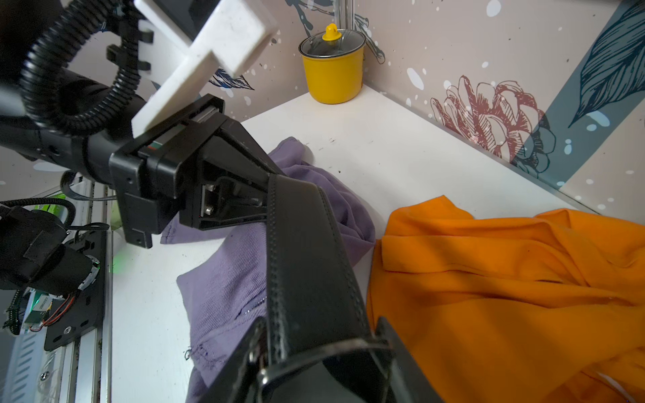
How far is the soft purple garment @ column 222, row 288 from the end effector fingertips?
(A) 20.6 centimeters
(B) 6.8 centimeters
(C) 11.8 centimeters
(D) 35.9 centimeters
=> C
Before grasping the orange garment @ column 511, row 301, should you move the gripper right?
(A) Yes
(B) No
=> A
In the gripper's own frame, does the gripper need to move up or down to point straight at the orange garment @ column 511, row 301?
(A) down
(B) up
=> A
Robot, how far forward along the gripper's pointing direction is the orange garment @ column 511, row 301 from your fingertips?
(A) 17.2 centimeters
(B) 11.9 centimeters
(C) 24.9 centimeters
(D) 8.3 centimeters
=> B
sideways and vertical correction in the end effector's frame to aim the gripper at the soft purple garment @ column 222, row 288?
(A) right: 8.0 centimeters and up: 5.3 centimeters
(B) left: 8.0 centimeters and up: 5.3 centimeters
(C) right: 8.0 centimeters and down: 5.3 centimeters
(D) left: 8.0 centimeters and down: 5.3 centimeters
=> D
